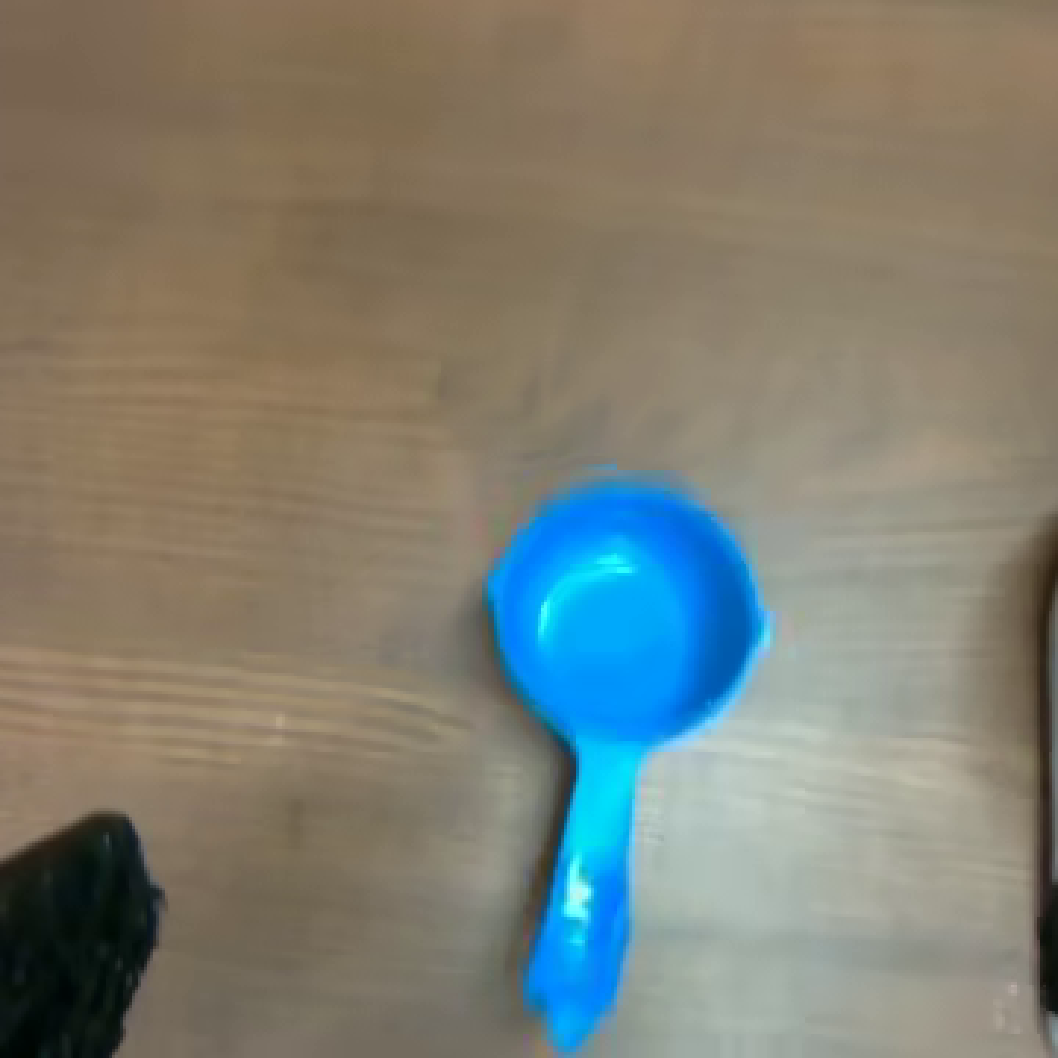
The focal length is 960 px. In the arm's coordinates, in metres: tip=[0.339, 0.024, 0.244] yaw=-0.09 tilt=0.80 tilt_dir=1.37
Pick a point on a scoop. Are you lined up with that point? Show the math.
Scoop: at (624, 636)
Spot straight below the gripper: (539, 865)
Error right in the image: about 0.030 m
Error up in the image: about 0.082 m
Image right, in the arm's axes = (cos(yaw), sin(yaw)) = (cos(-0.09), sin(-0.09)) = (0.996, -0.090)
Image up, in the arm's axes = (-sin(yaw), cos(yaw)) = (0.090, 0.996)
Move = error right * image right + error up * image up = 0.030 * (0.996, -0.090) + 0.082 * (0.090, 0.996) = (0.037, 0.079) m
New position = tip + move = (0.339, 0.024) + (0.037, 0.079) = (0.376, 0.103) m
Length of the move = sqrt(0.037^2 + 0.079^2) = 0.087 m
Lined up (within 0.02 m)? 0.087 >= 0.02, so no
